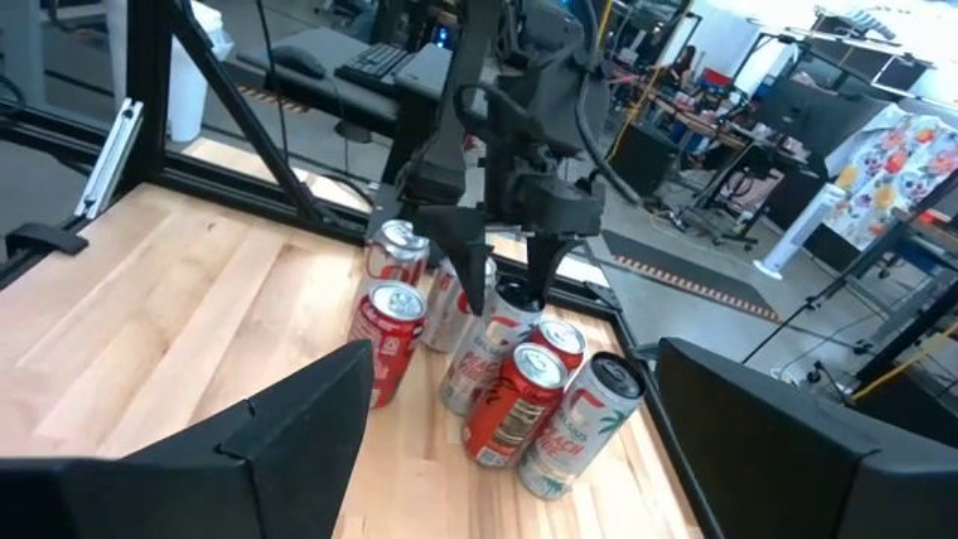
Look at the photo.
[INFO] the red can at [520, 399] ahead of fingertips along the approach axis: 0.270 metres
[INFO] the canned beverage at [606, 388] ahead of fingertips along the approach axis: 0.253 metres
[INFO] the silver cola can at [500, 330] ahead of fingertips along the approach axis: 0.320 metres
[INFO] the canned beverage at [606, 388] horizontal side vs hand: right
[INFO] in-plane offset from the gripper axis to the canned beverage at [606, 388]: right: 0.100 metres / down: 0.178 metres
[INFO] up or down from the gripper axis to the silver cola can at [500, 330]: down
